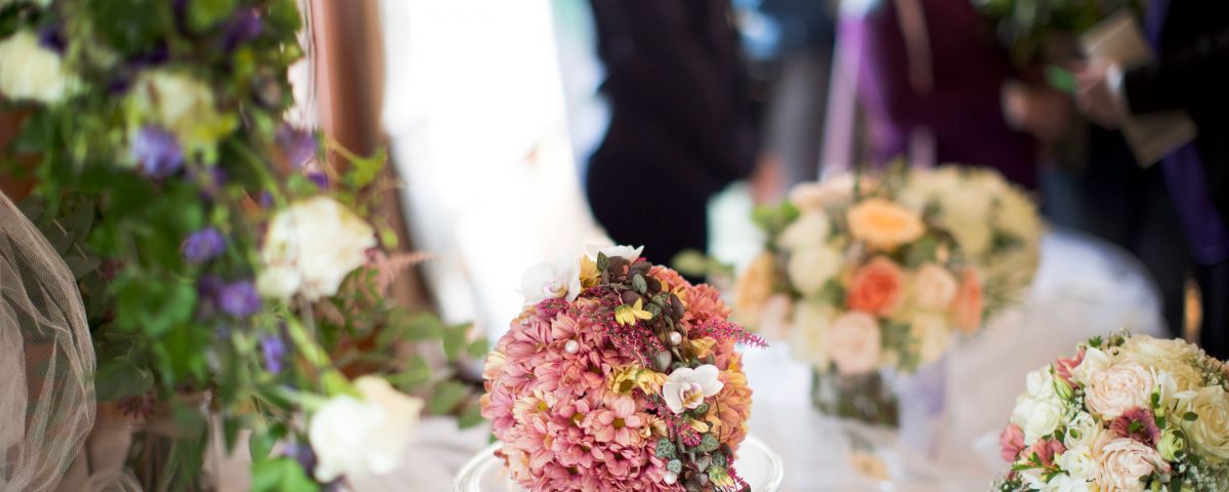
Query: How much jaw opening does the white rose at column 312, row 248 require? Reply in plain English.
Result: To fit around the white rose at column 312, row 248, the fingers should spread 0.3 feet.
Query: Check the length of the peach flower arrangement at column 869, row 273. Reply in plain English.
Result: The overall length of the peach flower arrangement at column 869, row 273 works out to 1.1 feet.
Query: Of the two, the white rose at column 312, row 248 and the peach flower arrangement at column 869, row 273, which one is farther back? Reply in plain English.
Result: Between the white rose at column 312, row 248 and the peach flower arrangement at column 869, row 273, the one lying at greater depth is the peach flower arrangement.
